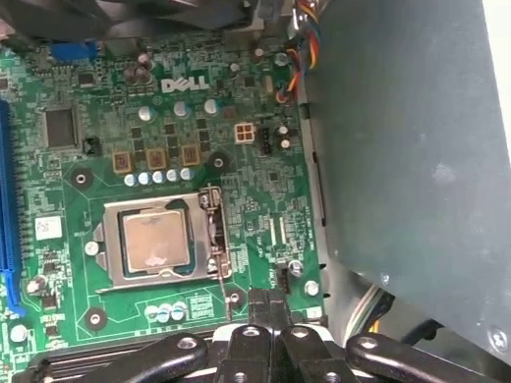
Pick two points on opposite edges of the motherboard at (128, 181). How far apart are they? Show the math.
True span ≈ 15.3 cm
Edge pixels: (128, 56), (128, 338)
Span in the image = 338 - 56 = 282 px
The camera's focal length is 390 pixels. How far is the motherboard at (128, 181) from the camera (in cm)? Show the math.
Distance from the camera = focal length · true span / span in the image = 390 · 15.3 / 282 = 21.2 cm
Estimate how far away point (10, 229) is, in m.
0.195
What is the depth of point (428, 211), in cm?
11.8
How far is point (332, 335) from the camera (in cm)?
22.2
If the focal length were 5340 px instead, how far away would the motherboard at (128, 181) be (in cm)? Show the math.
Distance from the camera = focal length · true span / span in the image = 5340 · 15.3 / 282 = 289.7 cm
